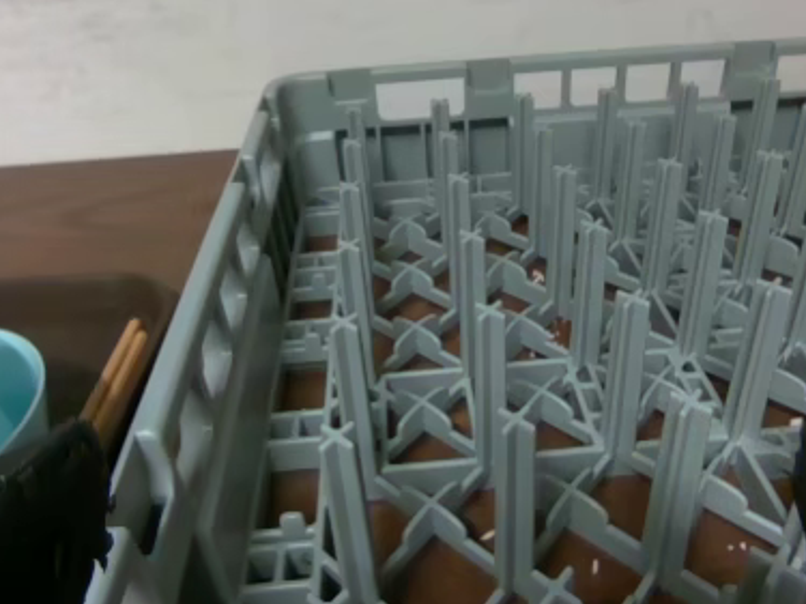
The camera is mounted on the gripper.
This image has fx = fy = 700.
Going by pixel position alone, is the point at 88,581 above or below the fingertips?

Below.

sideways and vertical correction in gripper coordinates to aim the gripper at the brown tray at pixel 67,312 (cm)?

22.1 centimetres to the left, 14.8 centimetres down.

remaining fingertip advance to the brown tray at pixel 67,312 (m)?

0.279 metres.

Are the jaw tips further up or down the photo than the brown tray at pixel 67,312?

Down.

